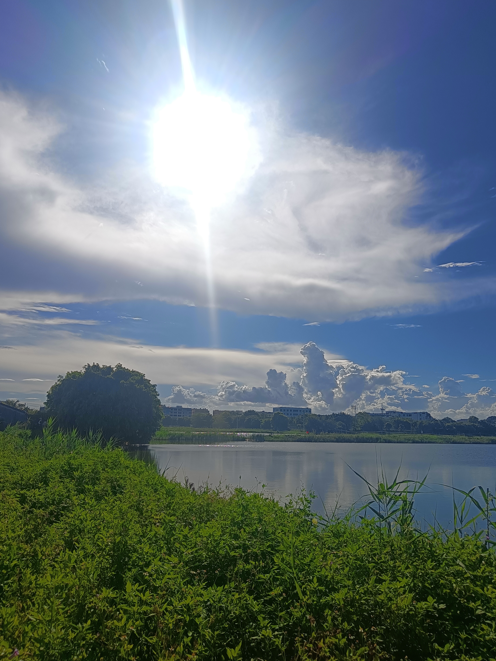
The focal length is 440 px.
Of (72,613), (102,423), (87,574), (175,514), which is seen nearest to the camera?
(72,613)

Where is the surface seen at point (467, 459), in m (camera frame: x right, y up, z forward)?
(19.90, -11.76, 40.19)

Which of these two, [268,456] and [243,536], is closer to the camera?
[243,536]

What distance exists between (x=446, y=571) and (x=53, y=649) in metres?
3.31

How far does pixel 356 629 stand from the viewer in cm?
357

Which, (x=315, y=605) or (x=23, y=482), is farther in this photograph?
(x=23, y=482)

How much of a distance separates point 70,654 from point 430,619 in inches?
110

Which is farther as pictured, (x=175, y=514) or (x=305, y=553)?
(x=175, y=514)

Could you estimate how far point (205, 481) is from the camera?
58.2 feet

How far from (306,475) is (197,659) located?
71.5 ft

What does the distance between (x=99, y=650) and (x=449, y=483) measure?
70.2ft

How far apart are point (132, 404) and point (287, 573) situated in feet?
148

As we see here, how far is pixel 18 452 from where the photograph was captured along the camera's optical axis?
14.1 metres

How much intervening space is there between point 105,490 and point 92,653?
5578mm

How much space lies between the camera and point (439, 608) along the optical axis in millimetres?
3646

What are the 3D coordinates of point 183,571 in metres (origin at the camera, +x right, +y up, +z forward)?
(-0.60, -2.24, 4.12)

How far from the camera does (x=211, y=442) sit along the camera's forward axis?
68000mm

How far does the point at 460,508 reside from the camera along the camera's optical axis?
11203 millimetres

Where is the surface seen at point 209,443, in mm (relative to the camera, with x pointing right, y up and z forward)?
(-5759, -16996, 66375)

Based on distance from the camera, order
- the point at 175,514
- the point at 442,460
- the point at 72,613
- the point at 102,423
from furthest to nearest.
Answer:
the point at 102,423 > the point at 442,460 > the point at 175,514 > the point at 72,613

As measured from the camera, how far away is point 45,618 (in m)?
3.09

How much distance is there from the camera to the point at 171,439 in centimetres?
6650

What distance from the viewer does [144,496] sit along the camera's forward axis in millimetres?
7664
